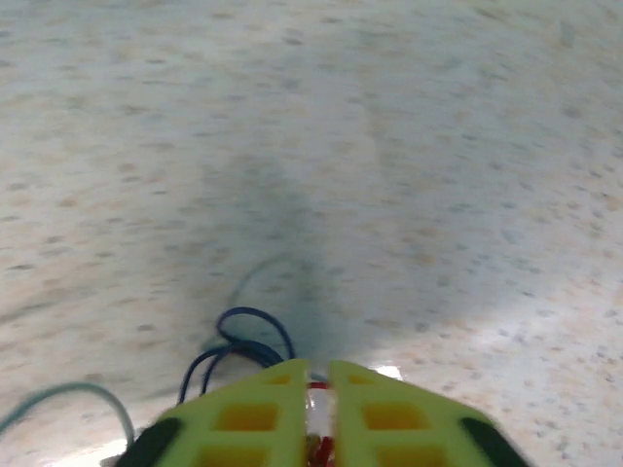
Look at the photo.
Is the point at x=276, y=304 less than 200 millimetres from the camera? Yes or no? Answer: yes
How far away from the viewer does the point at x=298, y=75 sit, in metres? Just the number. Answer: 0.114
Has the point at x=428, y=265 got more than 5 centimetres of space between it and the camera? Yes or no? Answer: yes
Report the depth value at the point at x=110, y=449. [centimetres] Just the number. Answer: 11.4
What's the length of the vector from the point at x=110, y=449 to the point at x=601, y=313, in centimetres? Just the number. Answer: 17.0
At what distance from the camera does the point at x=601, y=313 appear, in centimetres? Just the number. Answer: 13.5
